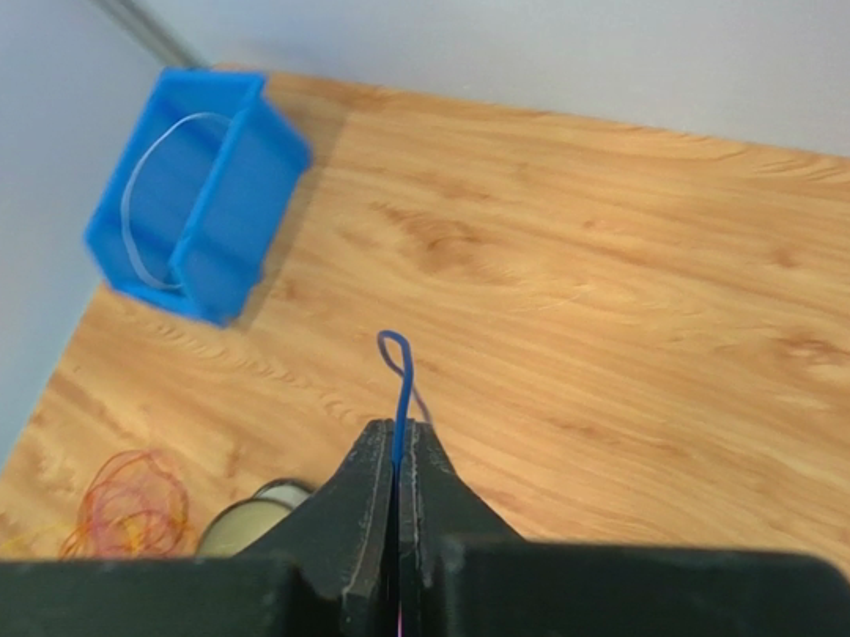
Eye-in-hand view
What's your best estimate of how long the blue bin @ (225, 154) is in centimeters? Tell me briefly. In real life, the blue bin @ (225, 154) is about 25.4 cm long.
